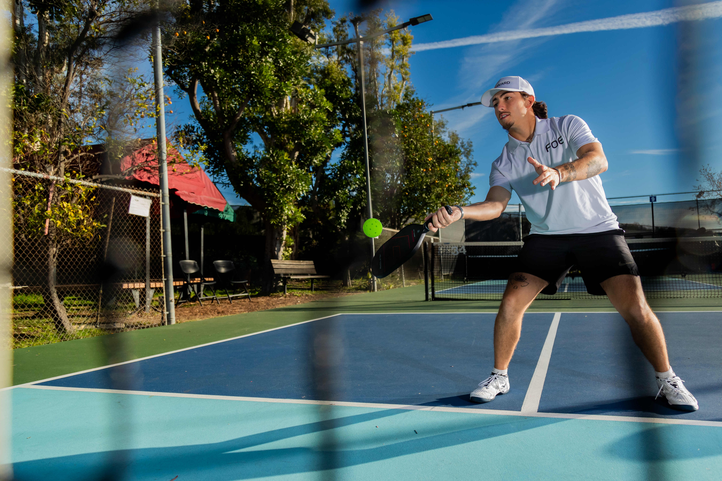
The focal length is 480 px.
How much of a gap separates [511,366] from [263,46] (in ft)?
28.2

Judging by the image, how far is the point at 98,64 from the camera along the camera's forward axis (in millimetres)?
2291

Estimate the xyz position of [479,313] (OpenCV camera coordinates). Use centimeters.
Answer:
(160, 100, 657)

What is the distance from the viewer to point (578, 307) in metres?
6.93

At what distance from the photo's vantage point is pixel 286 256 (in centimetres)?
1154

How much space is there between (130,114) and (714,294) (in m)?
9.88

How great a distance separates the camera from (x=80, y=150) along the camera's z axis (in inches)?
230

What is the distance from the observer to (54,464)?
2010 mm

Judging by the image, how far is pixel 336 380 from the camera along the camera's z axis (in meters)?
3.23

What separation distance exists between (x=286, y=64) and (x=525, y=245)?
9.04m

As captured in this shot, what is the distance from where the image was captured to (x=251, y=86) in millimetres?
10039

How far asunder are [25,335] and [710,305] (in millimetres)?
9034

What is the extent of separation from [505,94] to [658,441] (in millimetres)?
1471

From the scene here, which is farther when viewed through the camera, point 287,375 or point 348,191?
point 348,191

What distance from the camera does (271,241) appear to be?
37.9 ft

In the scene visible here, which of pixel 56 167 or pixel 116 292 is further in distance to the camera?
pixel 56 167

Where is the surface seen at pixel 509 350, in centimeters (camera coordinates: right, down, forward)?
(82, 61, 267)

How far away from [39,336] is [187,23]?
4888 millimetres

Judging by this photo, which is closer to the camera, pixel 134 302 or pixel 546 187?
pixel 546 187

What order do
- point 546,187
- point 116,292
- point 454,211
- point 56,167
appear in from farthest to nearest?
point 56,167, point 116,292, point 546,187, point 454,211

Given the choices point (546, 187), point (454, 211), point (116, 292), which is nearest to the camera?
point (454, 211)

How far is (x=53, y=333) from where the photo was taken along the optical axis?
589 centimetres

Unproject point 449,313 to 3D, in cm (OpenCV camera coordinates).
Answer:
(123, 102, 671)
